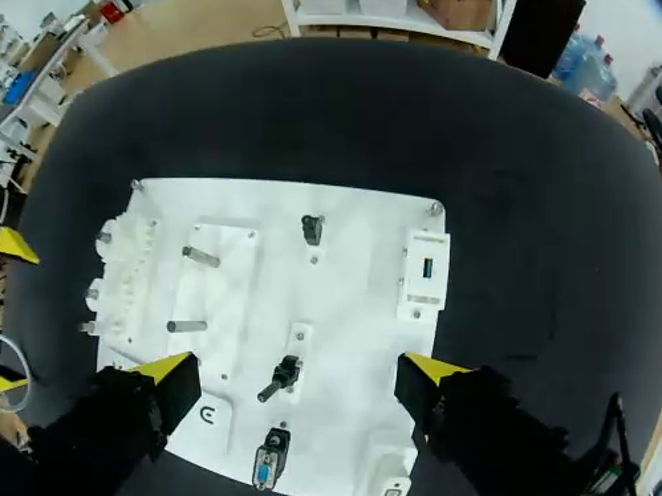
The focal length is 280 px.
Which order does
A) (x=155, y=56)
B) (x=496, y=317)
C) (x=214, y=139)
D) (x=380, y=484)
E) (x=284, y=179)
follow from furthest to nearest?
(x=155, y=56) → (x=214, y=139) → (x=284, y=179) → (x=496, y=317) → (x=380, y=484)

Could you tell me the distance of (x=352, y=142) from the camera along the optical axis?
23.2cm

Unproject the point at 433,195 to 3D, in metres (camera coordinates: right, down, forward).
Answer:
(0.083, -0.043, 0.214)

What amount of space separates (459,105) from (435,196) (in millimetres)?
113

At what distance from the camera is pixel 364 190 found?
0.212 m

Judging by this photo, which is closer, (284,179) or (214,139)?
(284,179)

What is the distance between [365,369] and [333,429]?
0.166ft

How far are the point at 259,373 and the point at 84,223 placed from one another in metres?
0.288

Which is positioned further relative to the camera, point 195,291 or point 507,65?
point 507,65

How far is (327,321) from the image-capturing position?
190 mm

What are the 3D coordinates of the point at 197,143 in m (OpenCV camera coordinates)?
(-0.135, -0.109, 0.250)

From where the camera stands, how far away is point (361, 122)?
0.237 m

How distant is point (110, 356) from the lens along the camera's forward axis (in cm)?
19.4

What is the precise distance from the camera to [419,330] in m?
0.181

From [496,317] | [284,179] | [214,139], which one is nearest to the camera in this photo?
[496,317]

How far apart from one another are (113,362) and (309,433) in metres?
0.197

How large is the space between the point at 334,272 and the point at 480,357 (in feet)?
0.430

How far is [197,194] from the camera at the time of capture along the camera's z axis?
22.6 centimetres

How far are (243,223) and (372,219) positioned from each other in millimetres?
100

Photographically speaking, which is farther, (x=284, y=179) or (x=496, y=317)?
(x=284, y=179)

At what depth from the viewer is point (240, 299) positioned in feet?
0.642

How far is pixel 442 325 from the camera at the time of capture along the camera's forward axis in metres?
0.190

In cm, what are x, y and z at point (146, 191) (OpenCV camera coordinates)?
(-18.3, -5.9, 23.4)
